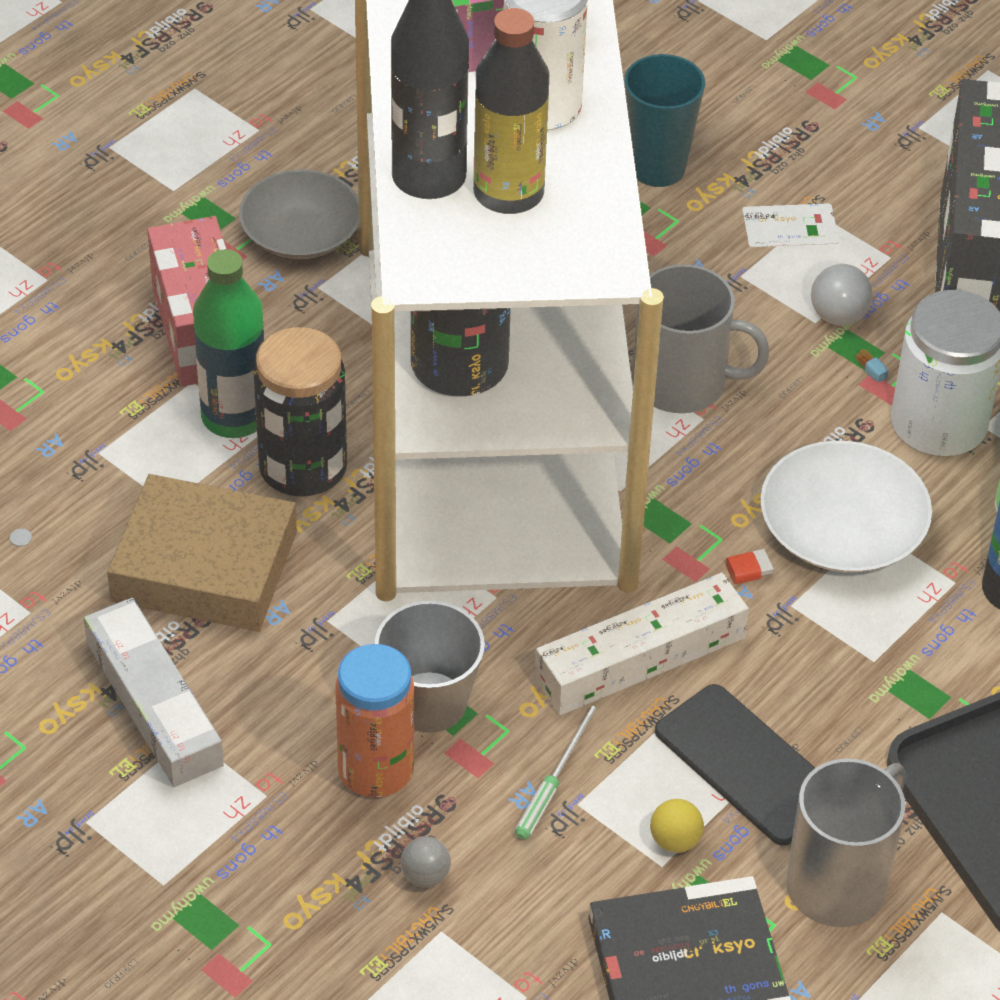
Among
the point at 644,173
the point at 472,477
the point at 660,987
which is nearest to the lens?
the point at 660,987

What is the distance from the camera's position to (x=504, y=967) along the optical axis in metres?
2.394

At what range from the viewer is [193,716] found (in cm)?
250.0

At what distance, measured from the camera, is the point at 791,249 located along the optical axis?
2916mm

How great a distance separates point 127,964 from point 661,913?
416 millimetres

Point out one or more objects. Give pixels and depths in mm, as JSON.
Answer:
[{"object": "ball", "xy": [677, 825], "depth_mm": 2437}, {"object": "cup", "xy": [662, 115], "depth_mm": 2884}]

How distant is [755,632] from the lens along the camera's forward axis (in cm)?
261.5

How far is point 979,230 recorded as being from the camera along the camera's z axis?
2716 millimetres

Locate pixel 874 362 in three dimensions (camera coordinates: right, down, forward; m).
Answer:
(0.340, -0.125, 2.804)

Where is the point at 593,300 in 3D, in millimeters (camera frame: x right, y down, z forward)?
(72, -154, 2378)

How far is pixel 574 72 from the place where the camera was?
8.072ft

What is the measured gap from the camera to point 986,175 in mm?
2762

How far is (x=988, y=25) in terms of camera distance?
313.3cm

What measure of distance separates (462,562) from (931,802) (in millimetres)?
452

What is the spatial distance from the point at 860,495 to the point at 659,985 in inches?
21.69

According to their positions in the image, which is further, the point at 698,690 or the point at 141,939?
the point at 698,690

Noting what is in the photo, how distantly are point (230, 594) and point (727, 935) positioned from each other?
1.681 feet
